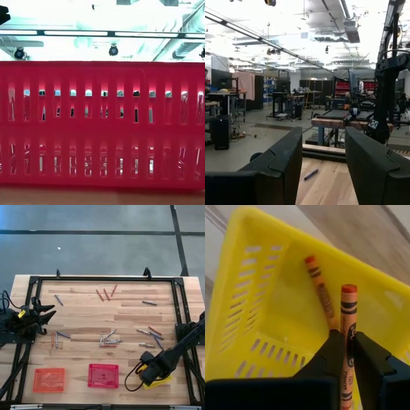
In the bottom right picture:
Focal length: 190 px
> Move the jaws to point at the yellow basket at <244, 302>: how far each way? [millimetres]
left: 68 millimeters, up: 17 millimeters
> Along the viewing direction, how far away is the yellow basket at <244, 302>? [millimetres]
119 millimeters
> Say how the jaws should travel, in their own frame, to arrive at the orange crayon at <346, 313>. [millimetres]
left: 3 millimeters, up: 19 millimeters, back: 8 millimeters
